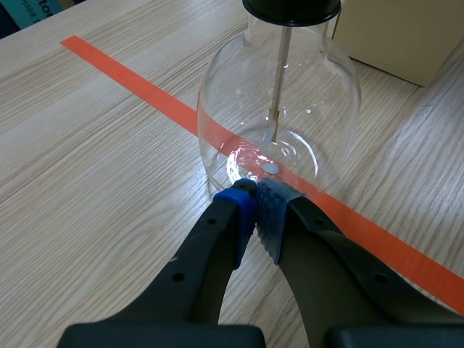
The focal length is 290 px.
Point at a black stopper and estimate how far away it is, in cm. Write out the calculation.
Location: (283, 12)
Opposite edges: (250, 13), (337, 13)
Size in pixels = 337 - 250 = 87 px
Actual size ~ 3.4 cm
Depth = focal length * actual size / size in pixels = 290 * 3.4 / 87 = 11.3 cm
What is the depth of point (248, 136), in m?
0.143
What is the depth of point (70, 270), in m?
0.172
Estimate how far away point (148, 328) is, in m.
0.049
